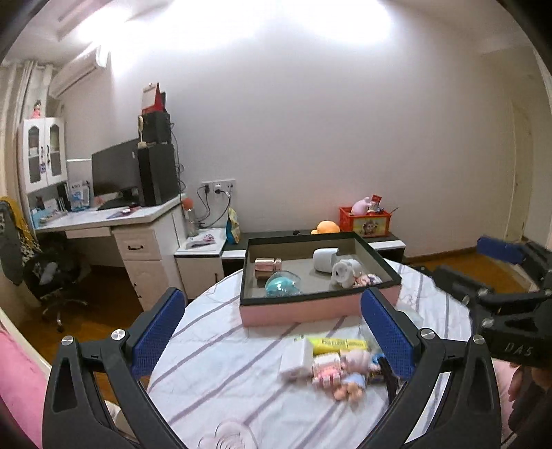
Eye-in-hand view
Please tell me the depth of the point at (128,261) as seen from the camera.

103.3 cm

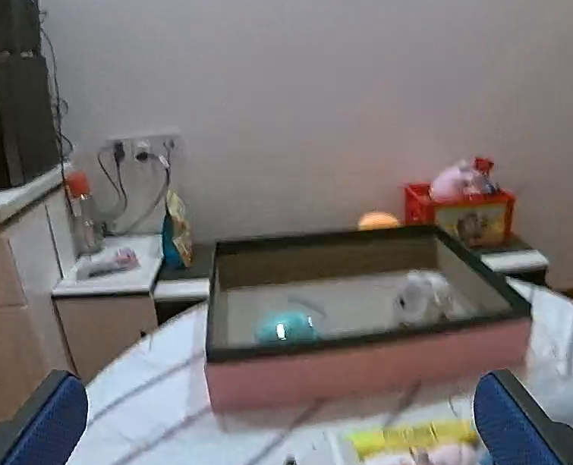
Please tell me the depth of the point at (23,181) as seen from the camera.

115.1 cm

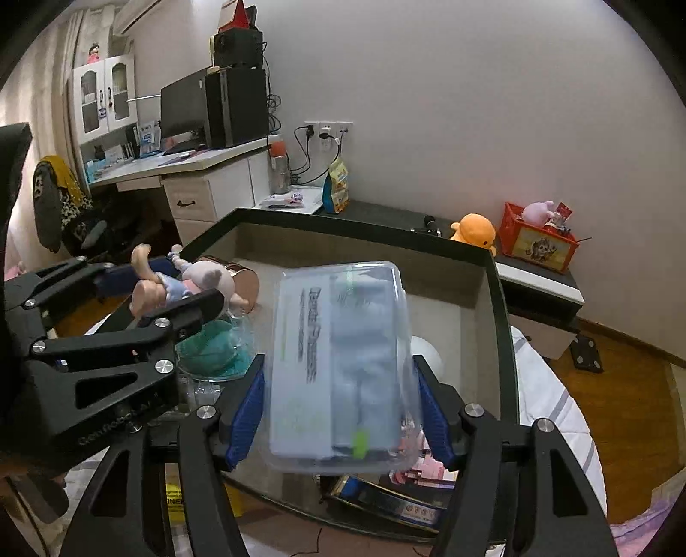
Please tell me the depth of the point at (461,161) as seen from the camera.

92.9 cm

